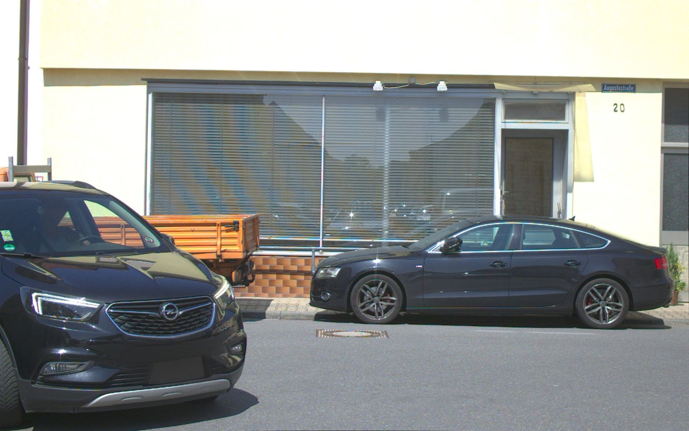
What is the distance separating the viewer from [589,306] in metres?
15.3

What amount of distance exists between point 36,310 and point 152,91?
10868mm

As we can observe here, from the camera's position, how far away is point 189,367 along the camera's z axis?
7936 mm

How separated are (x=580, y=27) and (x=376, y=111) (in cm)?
322

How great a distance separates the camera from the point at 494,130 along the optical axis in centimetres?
1829

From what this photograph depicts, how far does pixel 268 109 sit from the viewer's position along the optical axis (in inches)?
875

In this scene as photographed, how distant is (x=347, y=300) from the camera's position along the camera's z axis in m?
15.2

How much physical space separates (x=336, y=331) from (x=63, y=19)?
23.6ft

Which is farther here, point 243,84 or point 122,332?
point 243,84

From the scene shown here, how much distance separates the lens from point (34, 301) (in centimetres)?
793

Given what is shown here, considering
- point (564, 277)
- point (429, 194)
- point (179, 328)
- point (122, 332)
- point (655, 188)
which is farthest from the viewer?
point (429, 194)

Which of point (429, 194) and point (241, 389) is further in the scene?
point (429, 194)

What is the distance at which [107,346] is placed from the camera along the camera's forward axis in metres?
7.66

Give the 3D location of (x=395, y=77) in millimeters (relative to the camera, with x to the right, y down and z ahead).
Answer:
(790, -1953, 18135)

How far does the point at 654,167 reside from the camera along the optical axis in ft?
59.2

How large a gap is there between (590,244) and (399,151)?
3.86m

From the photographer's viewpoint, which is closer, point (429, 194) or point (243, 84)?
point (243, 84)

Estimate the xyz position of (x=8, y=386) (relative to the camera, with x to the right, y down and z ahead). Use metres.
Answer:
(-2.12, 1.11, 7.83)

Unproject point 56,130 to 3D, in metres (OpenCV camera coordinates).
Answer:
(-4.26, -1.19, 18.31)

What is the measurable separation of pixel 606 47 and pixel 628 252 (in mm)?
3915

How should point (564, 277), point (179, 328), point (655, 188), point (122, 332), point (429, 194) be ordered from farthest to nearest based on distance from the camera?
point (429, 194) → point (655, 188) → point (564, 277) → point (179, 328) → point (122, 332)

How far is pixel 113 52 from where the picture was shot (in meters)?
18.1

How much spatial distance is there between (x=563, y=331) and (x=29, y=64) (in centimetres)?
887
